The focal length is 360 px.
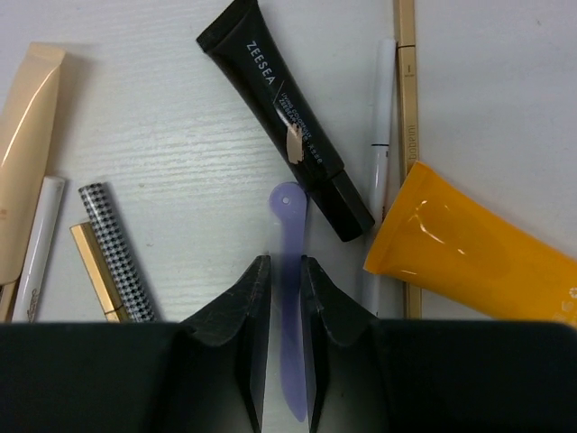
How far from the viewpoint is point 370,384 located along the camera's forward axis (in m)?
0.04

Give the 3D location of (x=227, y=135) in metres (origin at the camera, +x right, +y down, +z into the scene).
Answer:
(-0.023, -0.032, 0.143)

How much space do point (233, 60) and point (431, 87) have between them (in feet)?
0.25

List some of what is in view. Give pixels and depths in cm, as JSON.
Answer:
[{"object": "black tube", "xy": [284, 117], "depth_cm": 12.7}, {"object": "checkered stick", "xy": [113, 248], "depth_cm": 14.8}, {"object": "flat beige stick", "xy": [22, 144], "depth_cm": 13.4}, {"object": "orange tube", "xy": [478, 257], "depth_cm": 12.9}, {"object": "white pencil", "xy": [383, 117], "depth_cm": 13.8}, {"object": "gold pencil", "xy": [406, 81], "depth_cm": 13.4}]

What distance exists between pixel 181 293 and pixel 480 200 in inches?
5.12

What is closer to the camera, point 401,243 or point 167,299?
point 401,243

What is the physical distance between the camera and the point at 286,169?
144 mm

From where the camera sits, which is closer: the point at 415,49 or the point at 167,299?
the point at 415,49

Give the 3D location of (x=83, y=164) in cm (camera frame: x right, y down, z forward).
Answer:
(-8.4, -2.1, 14.7)

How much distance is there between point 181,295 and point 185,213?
36 millimetres

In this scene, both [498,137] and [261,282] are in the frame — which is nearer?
[261,282]

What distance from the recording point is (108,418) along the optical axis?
0.095 feet

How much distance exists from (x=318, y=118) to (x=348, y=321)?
8.8 centimetres

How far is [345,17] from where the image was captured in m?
0.14

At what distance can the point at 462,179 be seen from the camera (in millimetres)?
141

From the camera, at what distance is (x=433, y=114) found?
5.45 inches

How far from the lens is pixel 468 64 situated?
136 mm

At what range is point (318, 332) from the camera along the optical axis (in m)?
0.07
